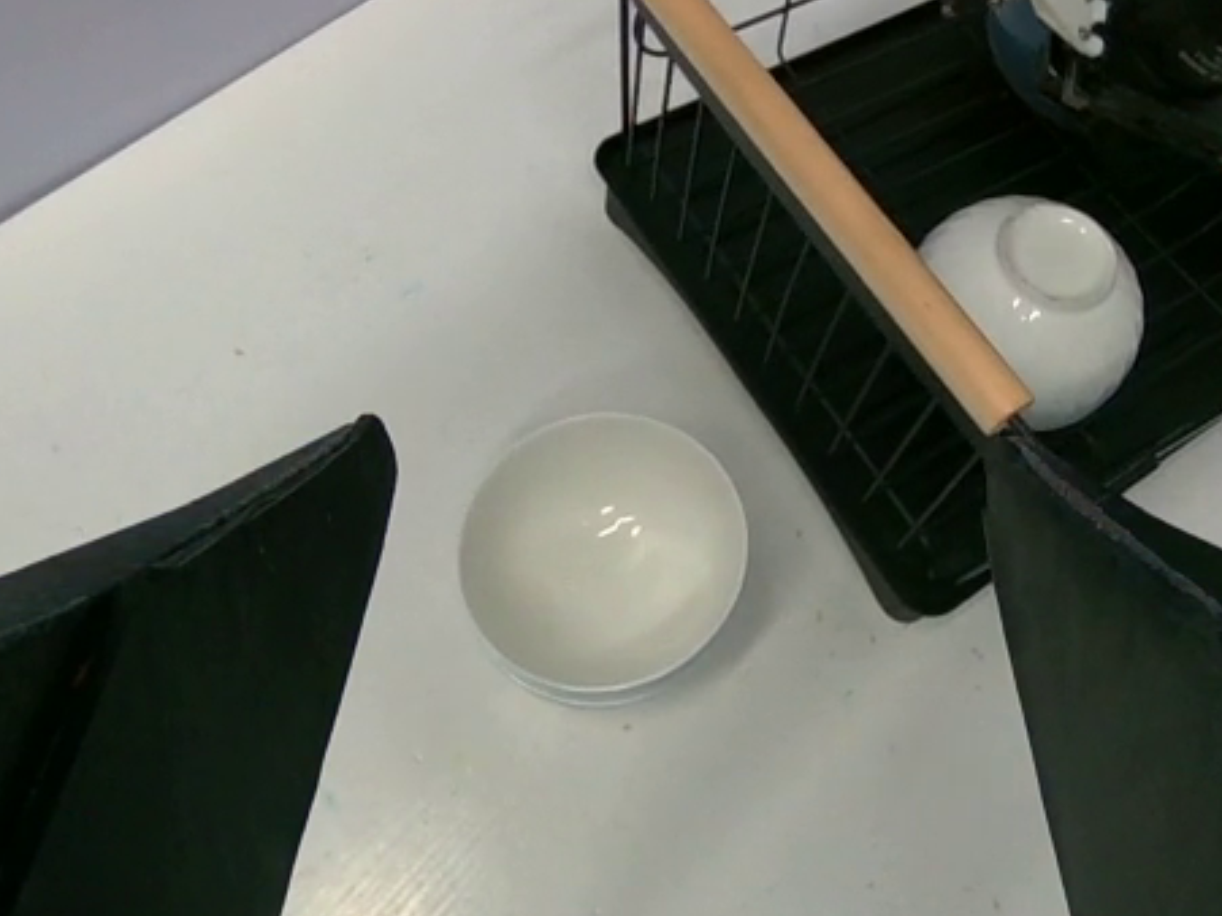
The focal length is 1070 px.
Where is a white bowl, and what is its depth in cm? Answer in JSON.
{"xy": [602, 540], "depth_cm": 47.6}
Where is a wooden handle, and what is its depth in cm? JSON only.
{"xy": [957, 350], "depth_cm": 32.0}
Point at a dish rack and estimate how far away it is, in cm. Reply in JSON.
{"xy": [765, 229], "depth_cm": 57.2}
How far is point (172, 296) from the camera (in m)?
0.548
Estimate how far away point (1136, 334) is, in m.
0.493
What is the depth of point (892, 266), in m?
0.331
